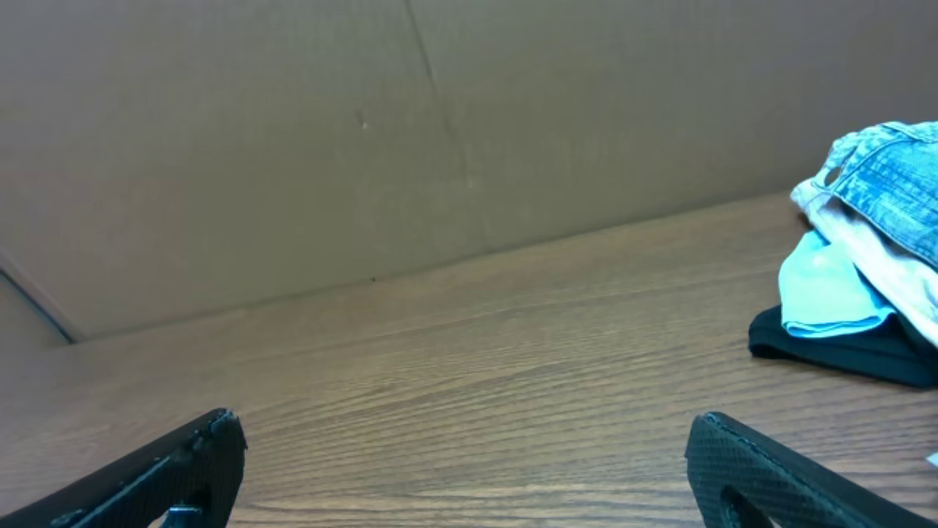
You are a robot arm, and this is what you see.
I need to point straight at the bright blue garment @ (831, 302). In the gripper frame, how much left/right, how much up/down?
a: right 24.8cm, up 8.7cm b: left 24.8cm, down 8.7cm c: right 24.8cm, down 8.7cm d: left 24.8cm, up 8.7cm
c
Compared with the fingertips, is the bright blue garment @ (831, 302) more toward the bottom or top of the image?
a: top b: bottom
a
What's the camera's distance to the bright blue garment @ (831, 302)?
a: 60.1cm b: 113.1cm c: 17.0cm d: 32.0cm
d
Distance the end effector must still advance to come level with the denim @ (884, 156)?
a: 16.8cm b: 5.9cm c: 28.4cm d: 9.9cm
c
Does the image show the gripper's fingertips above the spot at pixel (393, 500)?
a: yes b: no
a
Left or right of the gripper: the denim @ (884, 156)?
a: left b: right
b
